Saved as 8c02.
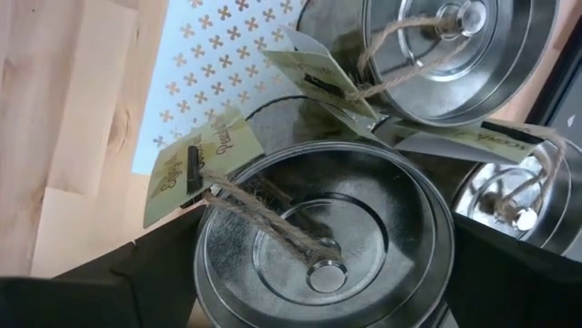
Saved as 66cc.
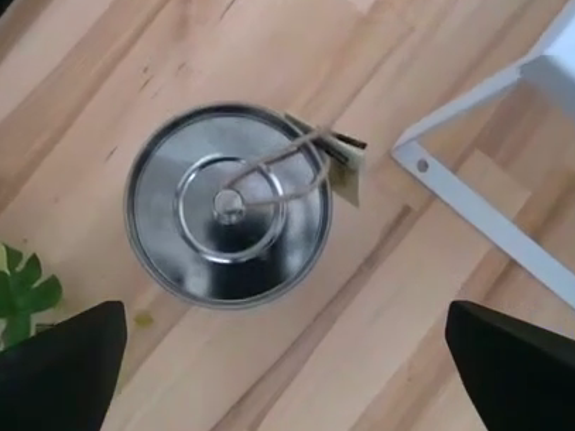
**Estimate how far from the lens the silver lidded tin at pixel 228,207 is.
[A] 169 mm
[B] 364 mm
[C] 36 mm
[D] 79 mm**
A

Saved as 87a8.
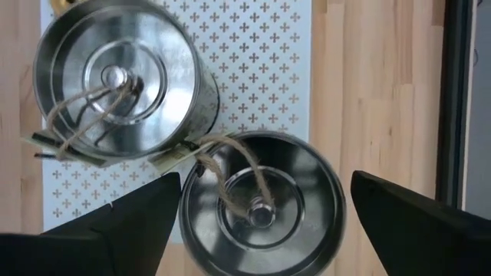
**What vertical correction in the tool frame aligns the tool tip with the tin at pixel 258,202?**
8 mm down

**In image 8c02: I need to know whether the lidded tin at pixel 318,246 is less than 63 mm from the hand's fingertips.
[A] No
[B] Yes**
B

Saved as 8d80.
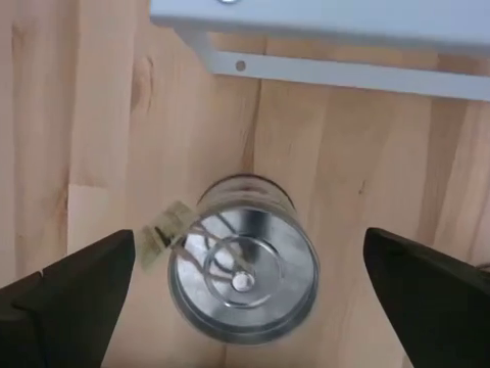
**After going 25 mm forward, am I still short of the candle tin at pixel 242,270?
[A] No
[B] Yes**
B

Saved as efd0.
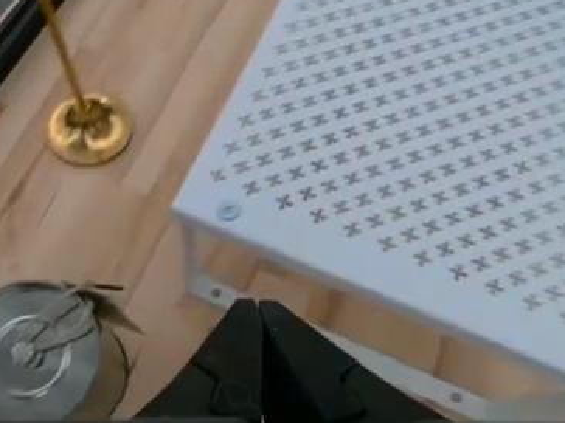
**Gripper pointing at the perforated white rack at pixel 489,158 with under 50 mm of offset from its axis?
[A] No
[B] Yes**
A

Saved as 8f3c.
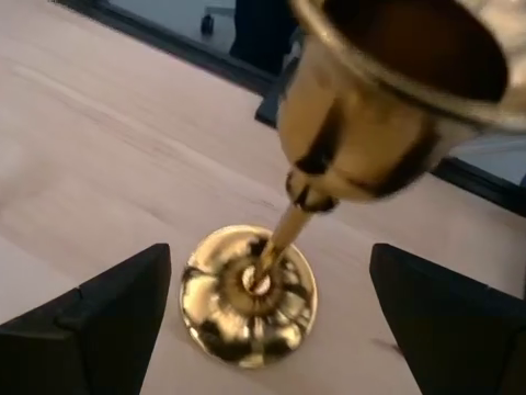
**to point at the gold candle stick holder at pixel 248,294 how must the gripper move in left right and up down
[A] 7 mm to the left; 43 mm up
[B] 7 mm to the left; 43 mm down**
B

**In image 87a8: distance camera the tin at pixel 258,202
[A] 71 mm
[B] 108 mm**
B

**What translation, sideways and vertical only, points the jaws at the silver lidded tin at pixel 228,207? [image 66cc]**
18 mm to the left; 11 mm up

